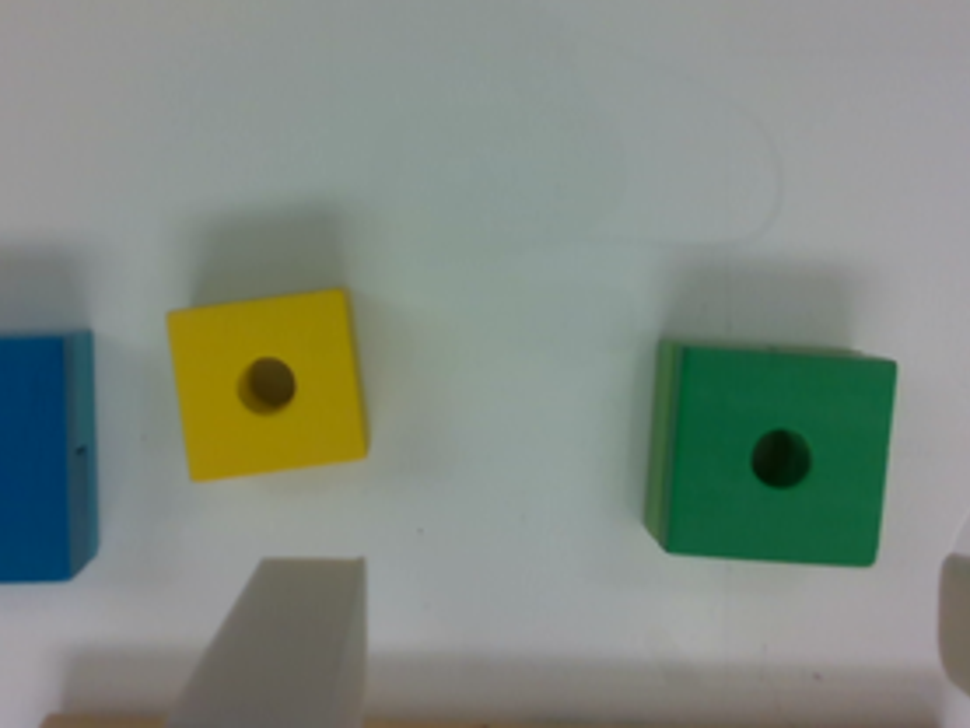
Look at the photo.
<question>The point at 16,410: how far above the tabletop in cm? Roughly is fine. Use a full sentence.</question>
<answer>Relative to the tabletop, the height of the point at 16,410 is 3 cm.</answer>
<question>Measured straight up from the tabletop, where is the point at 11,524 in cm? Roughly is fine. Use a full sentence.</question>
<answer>Measured up from the tabletop, the point at 11,524 is at 3 cm.</answer>
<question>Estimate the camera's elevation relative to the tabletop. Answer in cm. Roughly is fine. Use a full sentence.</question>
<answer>The lens's height over the tabletop is 32 cm.</answer>
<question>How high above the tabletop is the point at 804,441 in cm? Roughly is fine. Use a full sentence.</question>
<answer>Measured up from the tabletop, the point at 804,441 is at 3 cm.</answer>
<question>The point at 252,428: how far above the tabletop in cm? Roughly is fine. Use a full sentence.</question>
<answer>Measured up from the tabletop, the point at 252,428 is at 3 cm.</answer>
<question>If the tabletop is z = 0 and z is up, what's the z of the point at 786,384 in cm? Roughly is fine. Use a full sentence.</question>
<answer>The point at 786,384 is 3 cm above the tabletop.</answer>
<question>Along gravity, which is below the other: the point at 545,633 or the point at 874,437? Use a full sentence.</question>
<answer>The one that's lower is the point at 545,633.</answer>
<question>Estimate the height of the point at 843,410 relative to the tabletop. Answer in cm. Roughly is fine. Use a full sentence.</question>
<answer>Measured up from the tabletop, the point at 843,410 is at 3 cm.</answer>
